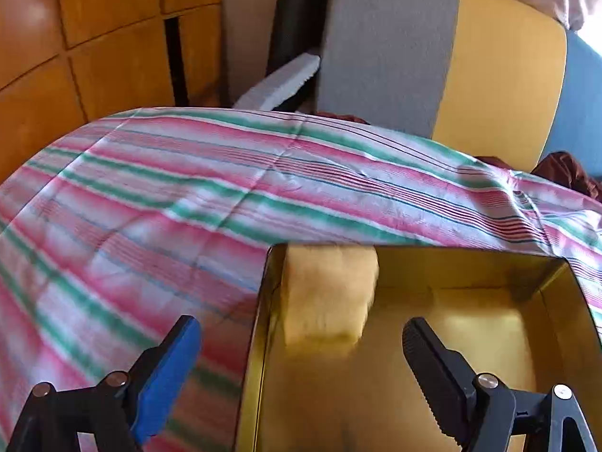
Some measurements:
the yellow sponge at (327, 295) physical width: 59 mm
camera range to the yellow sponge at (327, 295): 172 mm
